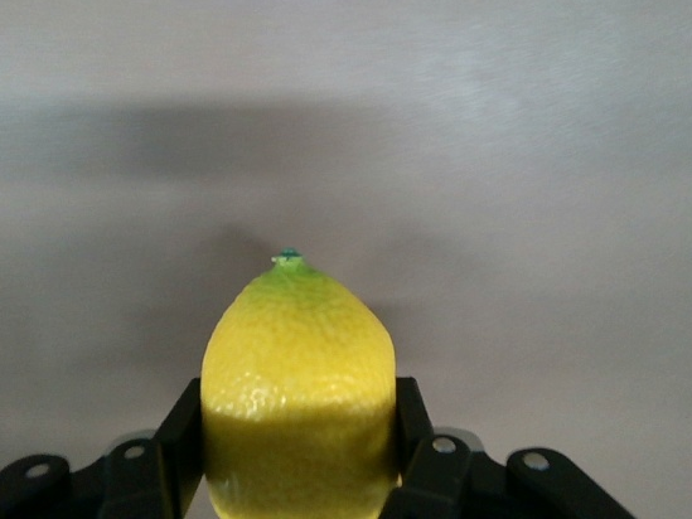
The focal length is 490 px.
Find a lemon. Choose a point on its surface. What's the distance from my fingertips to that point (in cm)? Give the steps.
Where the fingertips would meet: at (303, 396), depth ≈ 16.4 cm
Lemon: at (298, 368), depth ≈ 12.9 cm
Ahead = object depth − fingertip depth = 12.9 − 16.4 = -3.5 cm
Right of the fingertips ≈ 0.1 cm
Down from the fingertips ≈ -2.0 cm
Distance = √(ahead² + right² + down²) = √((-3.5)² + 0.1² + (-2.0)²) = 4.0 cm
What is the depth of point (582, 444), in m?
0.231
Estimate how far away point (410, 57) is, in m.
0.194
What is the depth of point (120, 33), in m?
0.194
